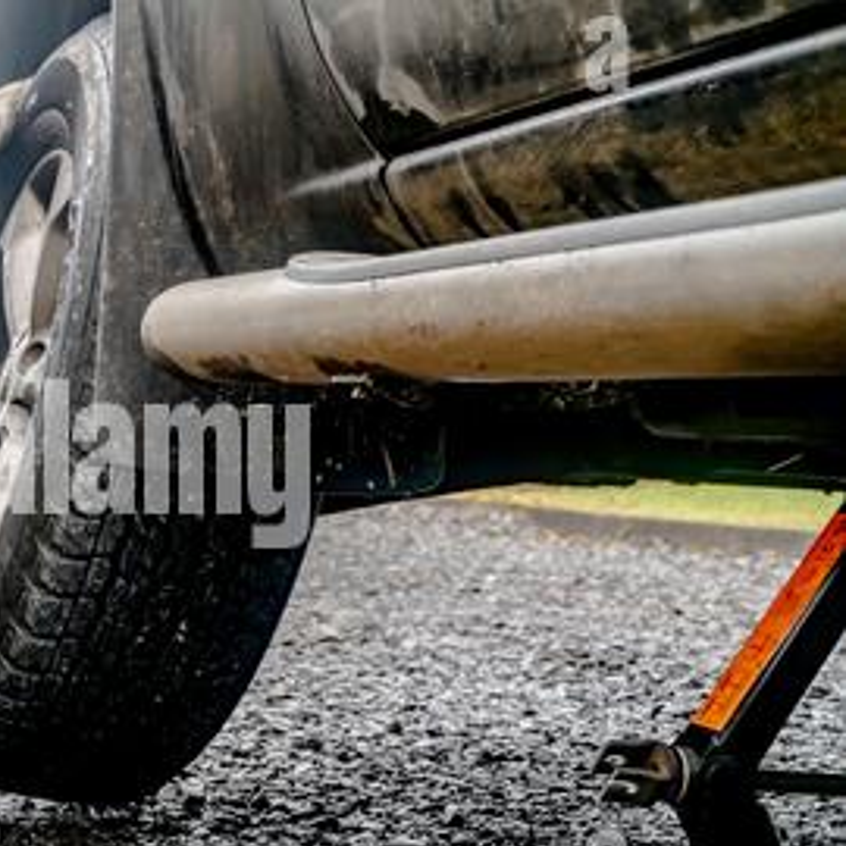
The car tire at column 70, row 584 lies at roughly 2.17 meters from the camera.
